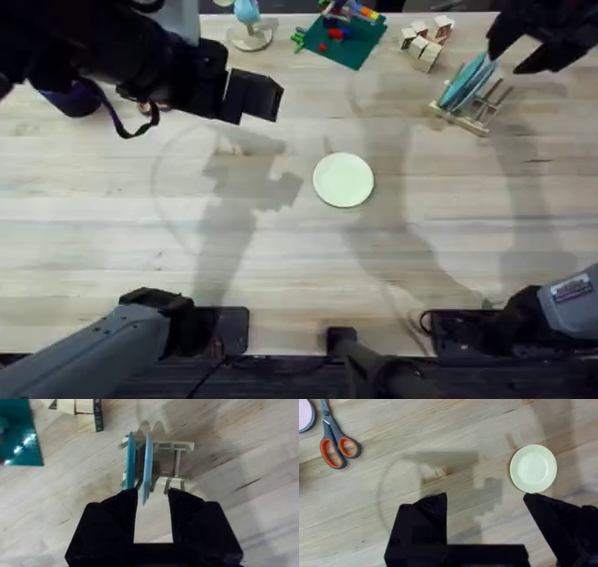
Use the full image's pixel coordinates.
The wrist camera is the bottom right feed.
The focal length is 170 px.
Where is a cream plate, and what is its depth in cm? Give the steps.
Pixel: (532, 468)
Endpoints: (508, 468), (557, 468)
Size in pixels = 557 - 508 = 49 px
True size ≈ 11.9 cm
Depth = focal length · true size / size in pixels = 170 · 11.9 / 49 = 41.3 cm
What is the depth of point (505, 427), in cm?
39.9
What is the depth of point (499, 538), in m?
0.417
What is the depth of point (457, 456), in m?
0.396
